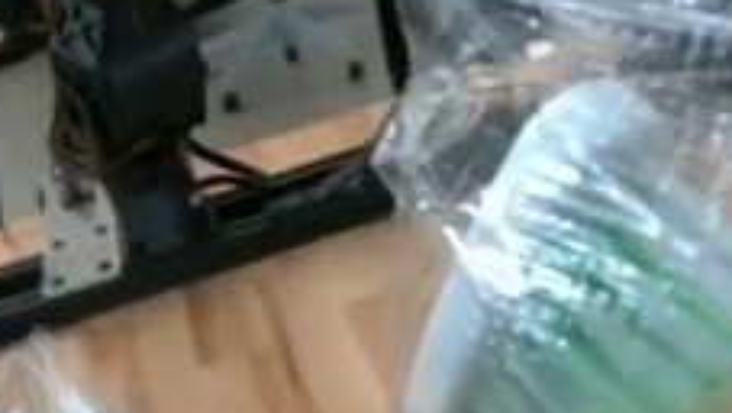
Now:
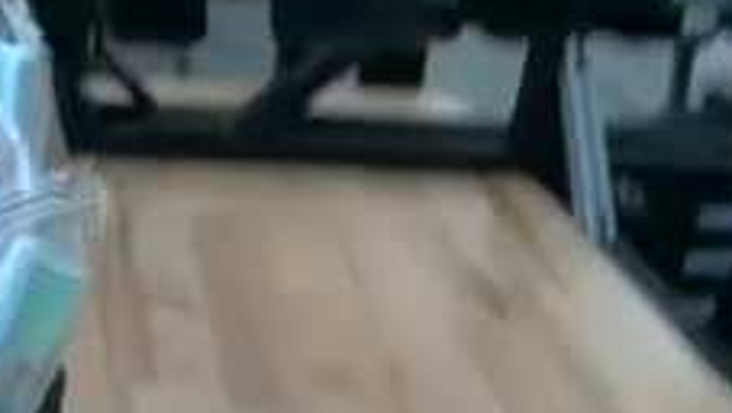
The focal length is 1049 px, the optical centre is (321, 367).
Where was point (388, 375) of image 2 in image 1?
out of view
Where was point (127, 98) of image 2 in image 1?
[239, 188]
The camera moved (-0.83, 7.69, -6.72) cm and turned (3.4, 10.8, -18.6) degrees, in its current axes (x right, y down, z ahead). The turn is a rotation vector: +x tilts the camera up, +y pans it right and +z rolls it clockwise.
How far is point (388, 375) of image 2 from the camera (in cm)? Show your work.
Match in image 1: out of view, so can't triangulate
Depth by eye ≈ 47.8 cm
